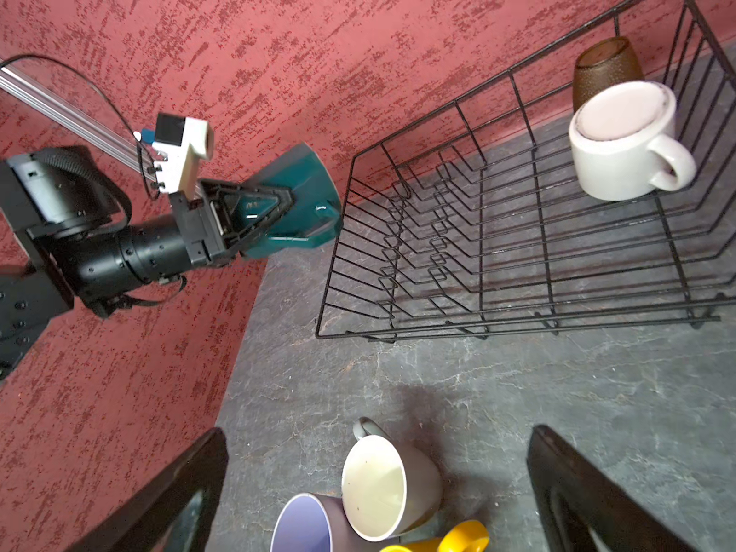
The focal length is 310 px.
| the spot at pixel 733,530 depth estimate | 227 mm |
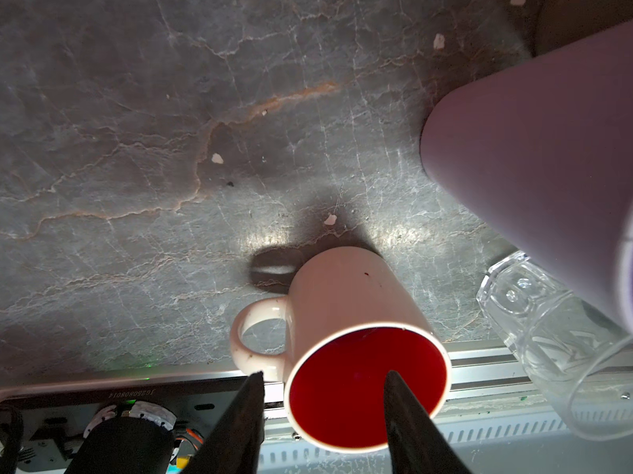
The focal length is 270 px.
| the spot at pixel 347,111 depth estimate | 159 mm |
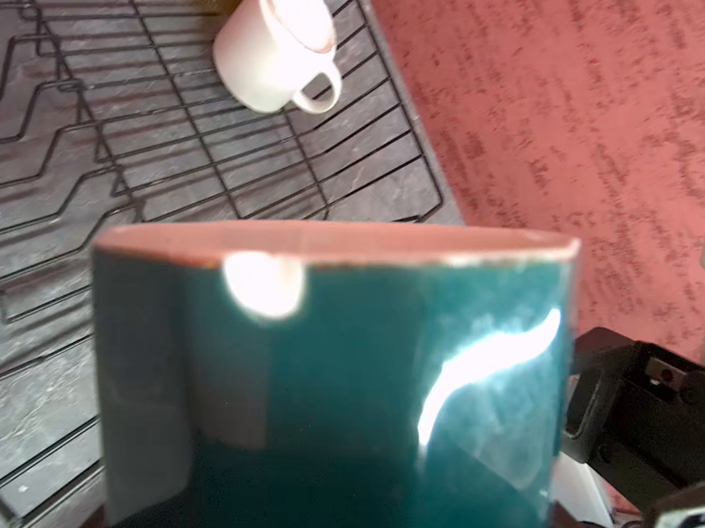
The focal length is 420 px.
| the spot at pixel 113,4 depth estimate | 348 mm |
